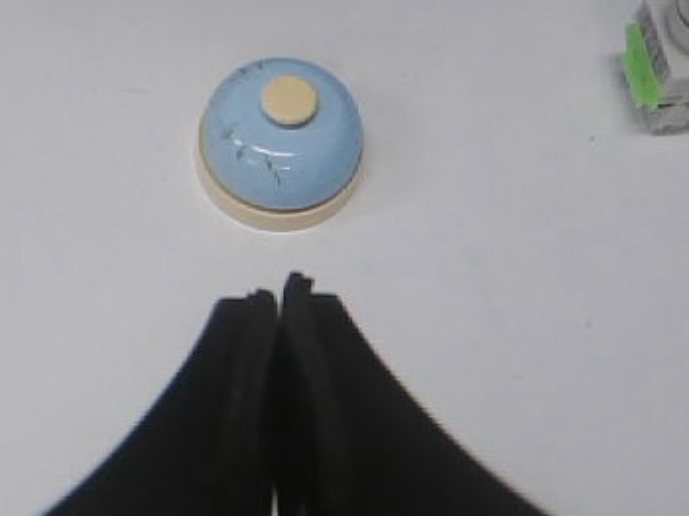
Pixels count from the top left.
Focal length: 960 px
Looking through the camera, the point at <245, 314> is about 12 centimetres away.
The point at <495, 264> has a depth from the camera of 36 centimetres.
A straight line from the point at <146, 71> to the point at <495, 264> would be 15 centimetres long.
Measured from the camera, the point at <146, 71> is 37 centimetres away.
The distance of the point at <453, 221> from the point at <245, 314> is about 25 centimetres.
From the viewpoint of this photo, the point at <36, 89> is 36 centimetres away.
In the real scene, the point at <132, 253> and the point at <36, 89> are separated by 8 centimetres, point to point.
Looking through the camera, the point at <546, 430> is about 34 centimetres away.
